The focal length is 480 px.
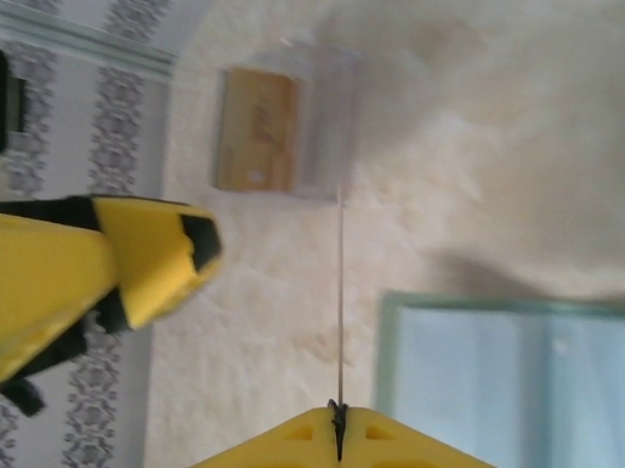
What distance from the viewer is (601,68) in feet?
0.591

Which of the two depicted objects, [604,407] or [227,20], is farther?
[227,20]

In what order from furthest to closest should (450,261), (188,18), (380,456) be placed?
(188,18)
(450,261)
(380,456)

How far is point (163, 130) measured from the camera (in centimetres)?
86.2

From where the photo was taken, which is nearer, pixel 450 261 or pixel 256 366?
pixel 450 261

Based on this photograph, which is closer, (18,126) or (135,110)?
(18,126)

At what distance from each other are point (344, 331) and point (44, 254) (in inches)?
8.32

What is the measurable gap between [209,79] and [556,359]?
0.564m

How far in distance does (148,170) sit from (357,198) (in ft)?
2.017

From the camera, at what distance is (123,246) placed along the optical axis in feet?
0.651

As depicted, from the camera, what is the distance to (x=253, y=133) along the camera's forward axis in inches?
13.57

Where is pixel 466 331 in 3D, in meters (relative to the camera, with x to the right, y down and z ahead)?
(0.063, 0.040, 0.192)

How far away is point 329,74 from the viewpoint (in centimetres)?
36.2

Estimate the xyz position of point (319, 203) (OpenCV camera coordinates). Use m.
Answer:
(0.006, -0.023, 0.354)

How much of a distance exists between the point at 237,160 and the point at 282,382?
0.572ft

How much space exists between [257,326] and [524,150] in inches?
11.22

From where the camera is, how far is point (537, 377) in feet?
0.578

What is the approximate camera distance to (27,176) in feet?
2.452

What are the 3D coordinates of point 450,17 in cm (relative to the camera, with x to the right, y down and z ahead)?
(7.4, -11.6, 25.6)

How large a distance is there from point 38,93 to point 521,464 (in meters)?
0.839

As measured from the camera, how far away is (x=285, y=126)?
0.348 metres

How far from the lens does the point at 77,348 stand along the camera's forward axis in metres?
0.203

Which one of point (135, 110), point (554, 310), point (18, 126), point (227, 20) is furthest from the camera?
point (135, 110)
